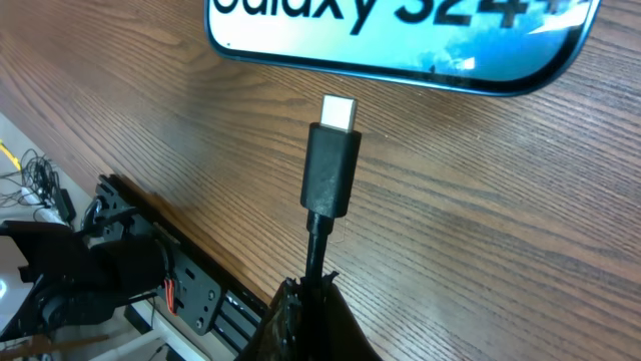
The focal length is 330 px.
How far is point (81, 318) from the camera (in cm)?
26.7
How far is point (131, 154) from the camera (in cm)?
43.2
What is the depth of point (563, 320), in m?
0.22
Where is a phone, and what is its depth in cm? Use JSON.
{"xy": [479, 46], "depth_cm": 5.1}
